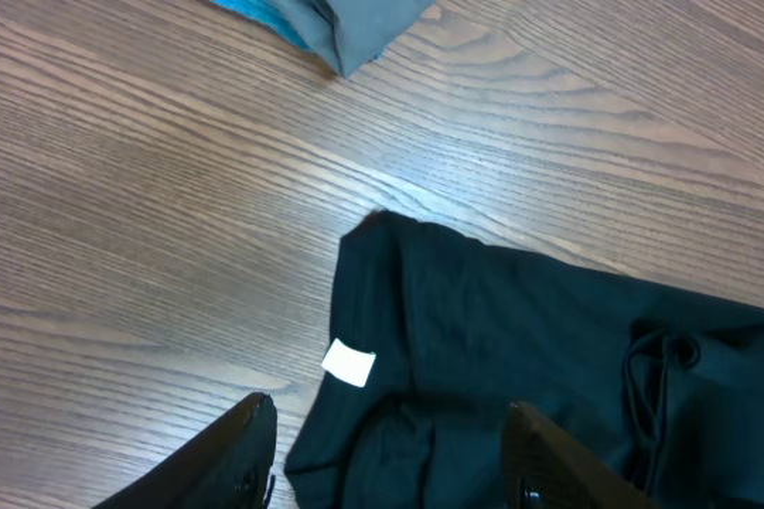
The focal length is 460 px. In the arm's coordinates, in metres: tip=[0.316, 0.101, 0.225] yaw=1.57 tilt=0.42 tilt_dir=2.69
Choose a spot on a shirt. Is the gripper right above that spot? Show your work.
Shirt: at (546, 352)
Spot straight below the gripper: (327, 275)
Gap right in the picture ≈ 0.168 m
Gap up in the picture ≈ -0.061 m
Picture right, in the arm's axes = (cos(yaw), sin(yaw)) = (cos(1.57), sin(1.57)) = (0.001, 1.000)
Picture up, in the arm's axes = (-sin(yaw), cos(yaw)) = (-1.000, 0.001)
Move = gap right × picture right + gap up × picture up = 0.168 × (0.001, 1.000) + (-0.061) × (-1.000, 0.001) = (0.061, 0.168) m
Goal = tip + move = (0.316, 0.101) + (0.061, 0.168) = (0.377, 0.269) m
Length of the move = √(0.061² + 0.168²) = 0.179 m
Lined up (within 0.02 m)? 0.179 ≥ 0.02, so no
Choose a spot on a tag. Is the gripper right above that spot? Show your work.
Tag: at (350, 364)
Spot straight below the gripper: (327, 275)
Gap right in the picture ≈ 0.016 m
Gap up in the picture ≈ -0.064 m
Picture right, in the arm's axes = (cos(yaw), sin(yaw)) = (cos(1.57), sin(1.57)) = (0.001, 1.000)
Picture up, in the arm's axes = (-sin(yaw), cos(yaw)) = (-1.000, 0.001)
Move = gap right × picture right + gap up × picture up = 0.016 × (0.001, 1.000) + (-0.064) × (-1.000, 0.001) = (0.064, 0.016) m
Goal = tip + move = (0.316, 0.101) + (0.064, 0.016) = (0.380, 0.117) m
Length of the move = √(0.064² + 0.016²) = 0.066 m
Lined up (within 0.02 m)? 0.066 ≥ 0.02, so no
